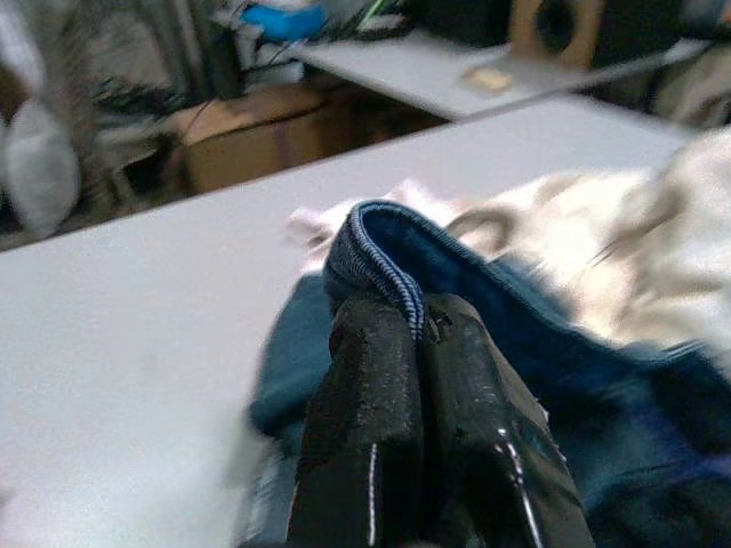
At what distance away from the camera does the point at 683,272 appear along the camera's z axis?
1.051 feet

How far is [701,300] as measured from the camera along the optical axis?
0.306 m

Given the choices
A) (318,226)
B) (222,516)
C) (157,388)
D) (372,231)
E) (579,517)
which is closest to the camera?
(579,517)

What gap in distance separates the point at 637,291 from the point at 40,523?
42.2 cm

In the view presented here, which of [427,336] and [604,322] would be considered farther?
[604,322]

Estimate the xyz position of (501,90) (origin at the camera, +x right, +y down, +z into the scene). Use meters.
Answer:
(0.250, -0.350, 0.875)

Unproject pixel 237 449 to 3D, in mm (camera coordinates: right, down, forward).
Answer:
(-87, 114, 303)

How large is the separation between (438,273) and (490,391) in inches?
2.20

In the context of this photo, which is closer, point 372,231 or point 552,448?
point 552,448

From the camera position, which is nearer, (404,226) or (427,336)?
(427,336)

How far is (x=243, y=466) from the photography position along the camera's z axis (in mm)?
293

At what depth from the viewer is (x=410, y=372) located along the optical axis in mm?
66

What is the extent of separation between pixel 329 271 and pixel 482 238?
30.1 centimetres

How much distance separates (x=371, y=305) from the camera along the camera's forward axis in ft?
0.268

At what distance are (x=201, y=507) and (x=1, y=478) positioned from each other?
0.143 m

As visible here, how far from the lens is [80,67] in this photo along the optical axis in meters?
1.010

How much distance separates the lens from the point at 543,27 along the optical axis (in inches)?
38.48

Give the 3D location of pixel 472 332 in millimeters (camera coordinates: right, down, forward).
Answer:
(16, 9, 72)

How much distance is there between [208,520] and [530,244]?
296 millimetres

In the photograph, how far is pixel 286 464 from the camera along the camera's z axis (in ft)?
0.893

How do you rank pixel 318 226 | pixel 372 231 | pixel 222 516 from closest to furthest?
pixel 372 231
pixel 222 516
pixel 318 226

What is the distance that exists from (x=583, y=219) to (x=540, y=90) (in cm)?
57.0

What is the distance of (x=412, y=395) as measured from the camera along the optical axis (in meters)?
0.062
